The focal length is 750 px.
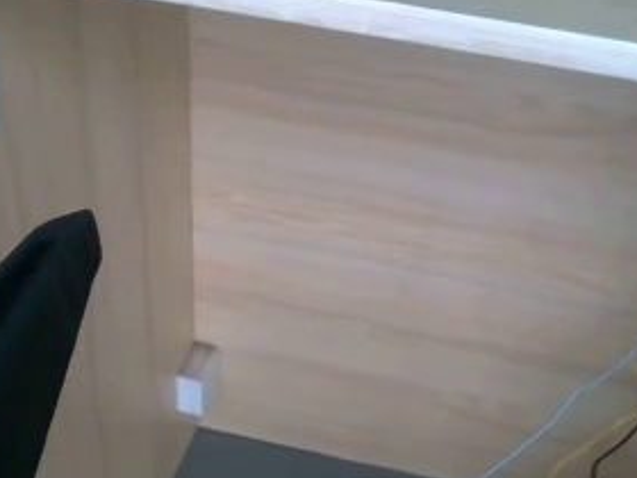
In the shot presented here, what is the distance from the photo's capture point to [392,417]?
1.102m

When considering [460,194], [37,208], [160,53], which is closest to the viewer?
[37,208]

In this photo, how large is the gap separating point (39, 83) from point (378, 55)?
14.16 inches

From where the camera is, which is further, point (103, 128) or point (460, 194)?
point (460, 194)

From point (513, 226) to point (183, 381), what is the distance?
1.680ft

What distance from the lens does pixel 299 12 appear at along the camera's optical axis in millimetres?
377

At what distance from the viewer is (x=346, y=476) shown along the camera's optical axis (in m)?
1.126

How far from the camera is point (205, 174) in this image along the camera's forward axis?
93.1cm

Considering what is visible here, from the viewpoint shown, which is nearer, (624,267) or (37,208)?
(37,208)

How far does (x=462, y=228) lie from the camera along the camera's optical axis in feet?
2.945

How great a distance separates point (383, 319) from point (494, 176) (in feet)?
0.857

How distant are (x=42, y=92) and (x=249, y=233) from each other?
0.400 metres

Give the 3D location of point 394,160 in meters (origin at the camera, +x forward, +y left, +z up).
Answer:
(0.865, -0.087, 0.089)

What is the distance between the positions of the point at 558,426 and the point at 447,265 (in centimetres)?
30.6

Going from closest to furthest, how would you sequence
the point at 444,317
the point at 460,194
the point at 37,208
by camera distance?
the point at 37,208 → the point at 460,194 → the point at 444,317

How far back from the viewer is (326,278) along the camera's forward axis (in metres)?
0.981

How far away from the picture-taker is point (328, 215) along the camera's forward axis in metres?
0.926

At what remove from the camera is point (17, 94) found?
0.580 meters

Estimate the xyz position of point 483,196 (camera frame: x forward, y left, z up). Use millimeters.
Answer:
(869, -191, 48)

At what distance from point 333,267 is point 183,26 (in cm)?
35.0

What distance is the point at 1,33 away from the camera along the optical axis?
548mm

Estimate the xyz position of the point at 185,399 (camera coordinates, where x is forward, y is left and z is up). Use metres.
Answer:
(1.092, 0.195, -0.236)

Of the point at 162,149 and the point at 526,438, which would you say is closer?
the point at 162,149
